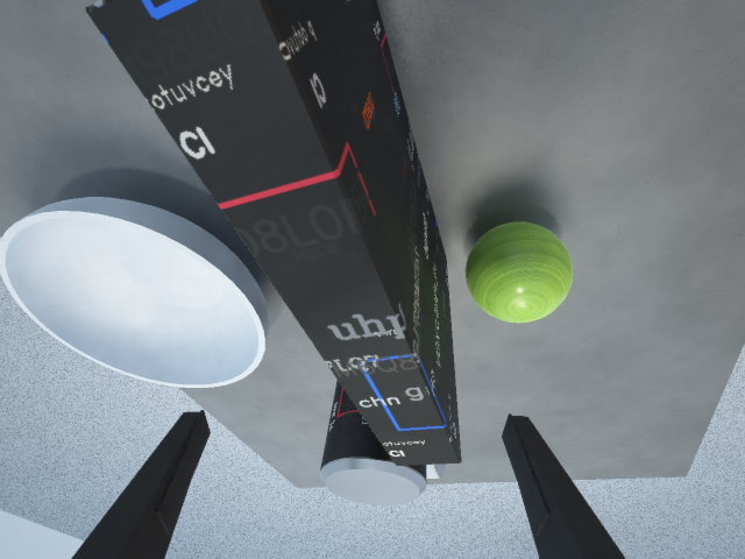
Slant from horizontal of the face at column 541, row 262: 52°
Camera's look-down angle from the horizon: 47°
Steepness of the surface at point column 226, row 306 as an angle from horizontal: 24°
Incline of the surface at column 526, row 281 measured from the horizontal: 33°
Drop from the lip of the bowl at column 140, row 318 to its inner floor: 4.7 cm
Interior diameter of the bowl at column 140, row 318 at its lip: 16.1 cm
